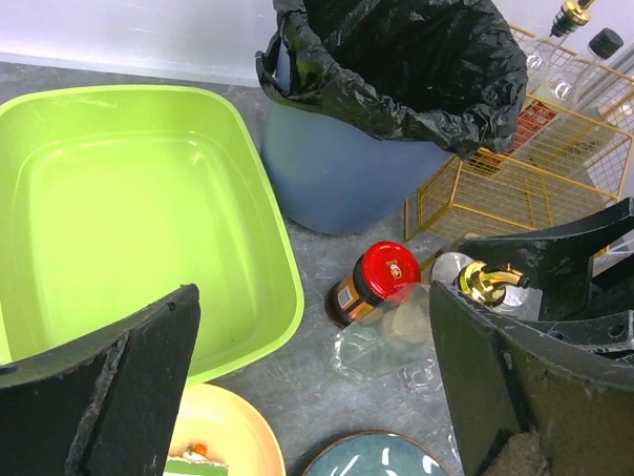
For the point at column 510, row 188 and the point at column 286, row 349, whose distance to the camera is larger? point at column 510, row 188
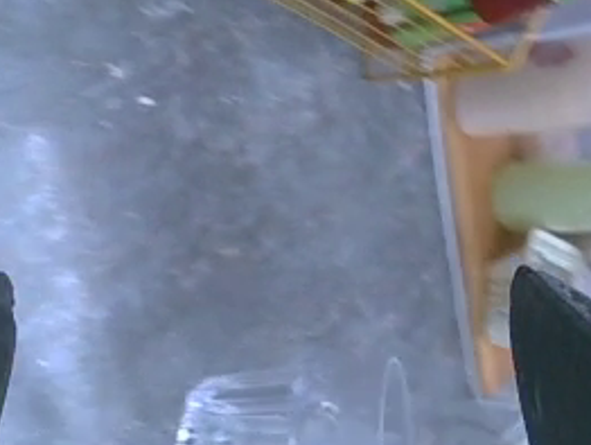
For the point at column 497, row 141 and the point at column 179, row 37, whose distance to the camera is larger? point at column 497, row 141
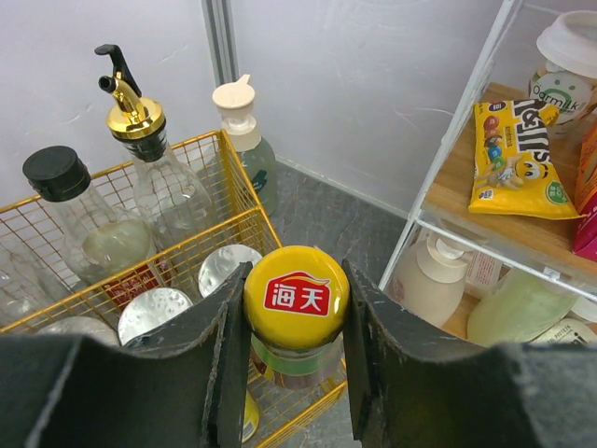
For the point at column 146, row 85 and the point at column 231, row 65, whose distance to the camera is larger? point at column 231, row 65
